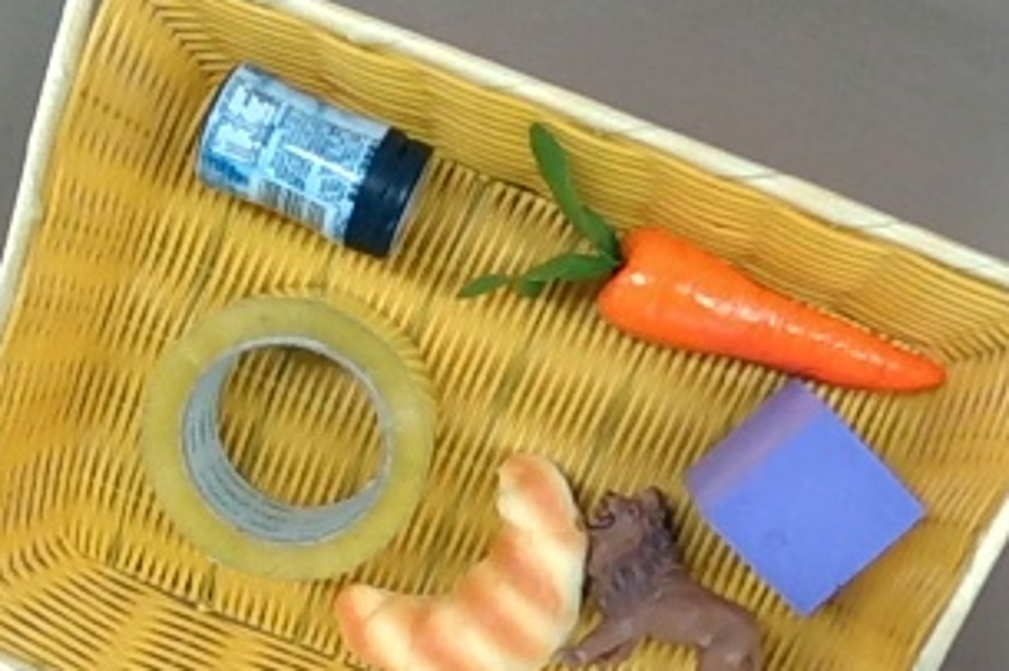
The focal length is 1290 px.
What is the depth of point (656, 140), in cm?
44.0
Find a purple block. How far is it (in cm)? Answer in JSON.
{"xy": [795, 494], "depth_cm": 47.5}
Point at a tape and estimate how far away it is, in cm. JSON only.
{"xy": [272, 537], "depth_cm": 50.5}
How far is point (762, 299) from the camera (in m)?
0.491
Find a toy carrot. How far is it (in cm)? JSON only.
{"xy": [669, 289], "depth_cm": 48.5}
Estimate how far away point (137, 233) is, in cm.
51.7
